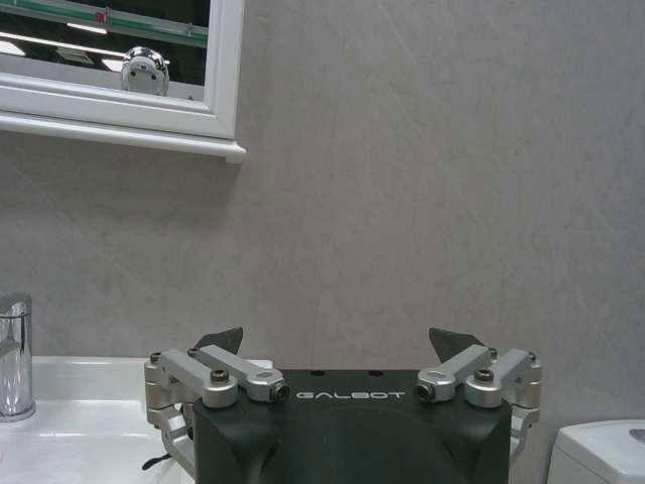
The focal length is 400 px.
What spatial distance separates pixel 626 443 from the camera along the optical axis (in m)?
0.760

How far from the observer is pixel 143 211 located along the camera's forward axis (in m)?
0.627

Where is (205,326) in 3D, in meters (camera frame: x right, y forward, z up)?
(-0.191, 0.676, -0.141)

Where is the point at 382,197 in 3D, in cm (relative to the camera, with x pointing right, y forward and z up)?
(11.4, 68.2, 8.1)

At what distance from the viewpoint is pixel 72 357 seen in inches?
25.41

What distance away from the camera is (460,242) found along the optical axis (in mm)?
716

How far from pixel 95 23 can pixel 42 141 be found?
0.191m

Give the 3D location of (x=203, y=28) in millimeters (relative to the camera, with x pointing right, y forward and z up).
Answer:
(-166, 577, 318)

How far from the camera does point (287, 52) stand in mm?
620

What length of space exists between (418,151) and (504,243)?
24.0cm

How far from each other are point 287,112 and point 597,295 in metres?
0.704

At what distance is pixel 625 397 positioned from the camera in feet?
2.725

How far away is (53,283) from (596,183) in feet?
3.263

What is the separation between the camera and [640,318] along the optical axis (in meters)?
0.811

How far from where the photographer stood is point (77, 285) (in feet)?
2.127

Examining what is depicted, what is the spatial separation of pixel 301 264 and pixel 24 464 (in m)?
0.461

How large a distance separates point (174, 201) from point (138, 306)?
18.9cm

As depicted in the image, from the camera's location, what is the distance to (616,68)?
0.727 meters
